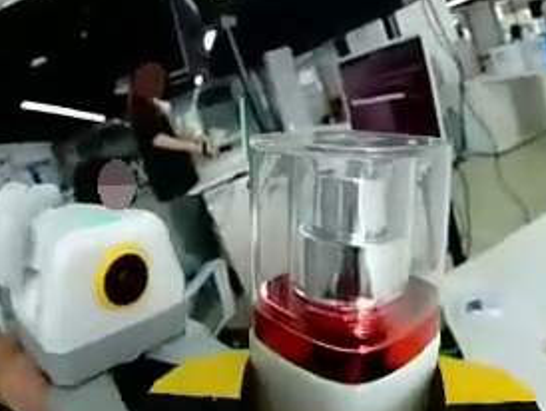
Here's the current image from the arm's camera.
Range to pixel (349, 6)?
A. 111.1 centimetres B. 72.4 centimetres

B. 72.4 centimetres

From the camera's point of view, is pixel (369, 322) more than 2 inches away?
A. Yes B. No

A. Yes

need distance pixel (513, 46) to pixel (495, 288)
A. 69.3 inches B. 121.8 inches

B. 121.8 inches

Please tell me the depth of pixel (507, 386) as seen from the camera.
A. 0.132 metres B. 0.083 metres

B. 0.083 metres

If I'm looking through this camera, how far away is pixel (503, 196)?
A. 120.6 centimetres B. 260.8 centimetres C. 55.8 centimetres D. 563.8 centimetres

B. 260.8 centimetres

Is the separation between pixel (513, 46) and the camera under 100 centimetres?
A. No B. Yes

A. No

